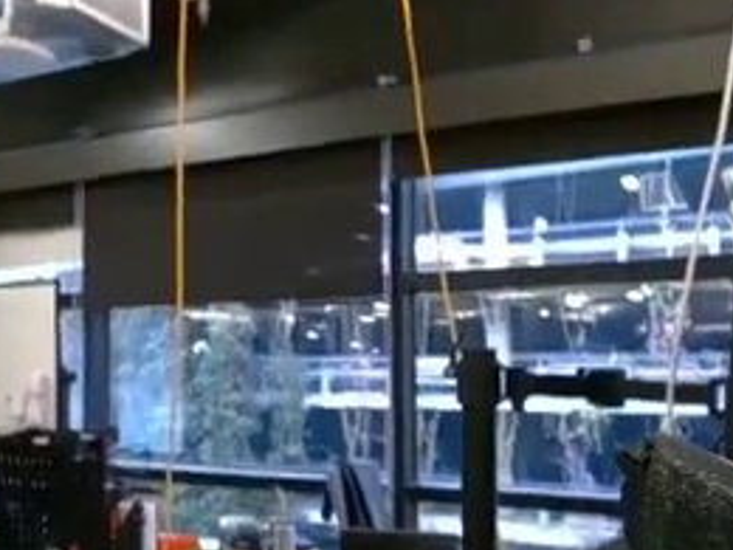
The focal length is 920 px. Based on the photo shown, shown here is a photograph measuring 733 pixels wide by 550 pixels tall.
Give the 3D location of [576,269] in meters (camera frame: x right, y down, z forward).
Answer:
(0.733, -0.016, 3.487)

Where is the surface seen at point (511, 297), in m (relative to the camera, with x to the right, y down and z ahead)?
(0.520, 0.088, 3.564)

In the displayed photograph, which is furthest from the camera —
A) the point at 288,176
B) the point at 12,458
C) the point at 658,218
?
the point at 288,176

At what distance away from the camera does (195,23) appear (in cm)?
402.7

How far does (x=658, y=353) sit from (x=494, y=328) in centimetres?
56.4

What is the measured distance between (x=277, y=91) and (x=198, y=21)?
1.779ft

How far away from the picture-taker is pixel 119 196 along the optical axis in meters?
4.127

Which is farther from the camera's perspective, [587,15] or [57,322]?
[57,322]

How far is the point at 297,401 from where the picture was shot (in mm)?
3840

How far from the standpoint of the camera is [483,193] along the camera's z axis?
11.827ft

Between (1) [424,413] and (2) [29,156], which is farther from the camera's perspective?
(2) [29,156]

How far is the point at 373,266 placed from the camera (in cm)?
372.2

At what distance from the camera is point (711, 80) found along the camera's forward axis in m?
3.225

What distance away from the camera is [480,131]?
3585 mm

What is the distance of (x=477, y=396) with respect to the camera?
127.0 cm

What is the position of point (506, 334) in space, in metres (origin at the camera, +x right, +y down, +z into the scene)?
(0.500, 0.225, 3.561)

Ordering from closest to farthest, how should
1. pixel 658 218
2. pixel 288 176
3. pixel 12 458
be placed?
1. pixel 12 458
2. pixel 658 218
3. pixel 288 176

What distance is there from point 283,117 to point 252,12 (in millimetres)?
504

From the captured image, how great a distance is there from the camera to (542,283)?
3.523 m

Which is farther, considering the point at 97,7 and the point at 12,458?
the point at 97,7

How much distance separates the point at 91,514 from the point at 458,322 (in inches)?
69.48

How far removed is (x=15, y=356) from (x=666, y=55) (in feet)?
9.453

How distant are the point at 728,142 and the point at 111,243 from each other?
252.1 cm
